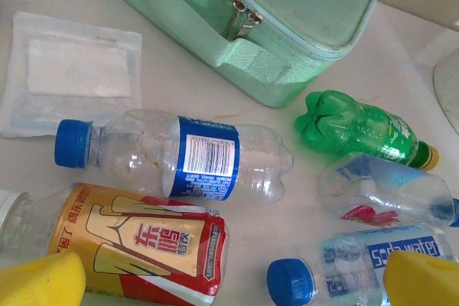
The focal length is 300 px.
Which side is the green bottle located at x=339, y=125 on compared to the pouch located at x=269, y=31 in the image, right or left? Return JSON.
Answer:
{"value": "right"}
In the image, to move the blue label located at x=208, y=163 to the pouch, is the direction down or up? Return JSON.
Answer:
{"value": "up"}
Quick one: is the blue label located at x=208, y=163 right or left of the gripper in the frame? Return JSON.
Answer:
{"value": "left"}
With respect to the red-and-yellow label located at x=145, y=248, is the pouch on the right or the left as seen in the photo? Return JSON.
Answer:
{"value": "right"}
